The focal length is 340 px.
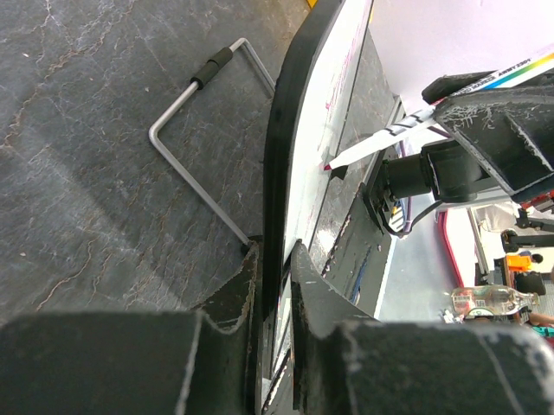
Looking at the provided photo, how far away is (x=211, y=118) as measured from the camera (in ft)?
0.820

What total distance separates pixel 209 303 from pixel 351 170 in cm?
38.7

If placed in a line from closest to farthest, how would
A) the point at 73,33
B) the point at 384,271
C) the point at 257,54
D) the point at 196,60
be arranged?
the point at 73,33 < the point at 196,60 < the point at 257,54 < the point at 384,271

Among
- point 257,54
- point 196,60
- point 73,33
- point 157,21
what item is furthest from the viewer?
point 257,54

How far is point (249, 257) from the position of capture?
0.133 meters

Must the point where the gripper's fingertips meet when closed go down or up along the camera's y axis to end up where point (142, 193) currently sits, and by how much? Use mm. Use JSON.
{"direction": "up", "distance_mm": 28}

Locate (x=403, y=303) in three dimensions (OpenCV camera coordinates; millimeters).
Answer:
(188, 147, 524)

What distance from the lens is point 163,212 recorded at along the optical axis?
202 mm

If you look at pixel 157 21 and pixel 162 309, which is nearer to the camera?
pixel 162 309

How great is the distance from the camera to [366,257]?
0.435m

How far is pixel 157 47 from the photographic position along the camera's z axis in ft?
0.722

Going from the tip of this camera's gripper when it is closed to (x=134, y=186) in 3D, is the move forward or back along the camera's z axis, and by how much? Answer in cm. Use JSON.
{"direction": "forward", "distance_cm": 4.0}

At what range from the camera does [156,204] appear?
7.82 inches

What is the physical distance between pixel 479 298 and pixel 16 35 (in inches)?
35.04

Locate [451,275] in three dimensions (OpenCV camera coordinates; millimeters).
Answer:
(433, 172, 864)

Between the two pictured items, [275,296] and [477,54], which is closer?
[275,296]

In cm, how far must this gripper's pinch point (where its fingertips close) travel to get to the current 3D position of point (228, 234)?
10.0

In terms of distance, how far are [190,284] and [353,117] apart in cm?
37.8

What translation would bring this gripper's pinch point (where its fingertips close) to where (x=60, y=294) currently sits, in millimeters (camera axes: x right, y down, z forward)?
(-97, 19, 1)

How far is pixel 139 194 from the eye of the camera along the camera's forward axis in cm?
19.1

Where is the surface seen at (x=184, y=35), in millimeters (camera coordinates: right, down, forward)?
(-70, -124, 242)

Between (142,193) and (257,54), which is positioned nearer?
(142,193)

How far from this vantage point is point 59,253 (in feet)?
0.501

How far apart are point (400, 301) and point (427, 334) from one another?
0.525 metres

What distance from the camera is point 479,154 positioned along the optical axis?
0.614 feet

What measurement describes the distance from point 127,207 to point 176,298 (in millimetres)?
60

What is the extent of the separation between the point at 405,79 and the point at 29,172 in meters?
0.721
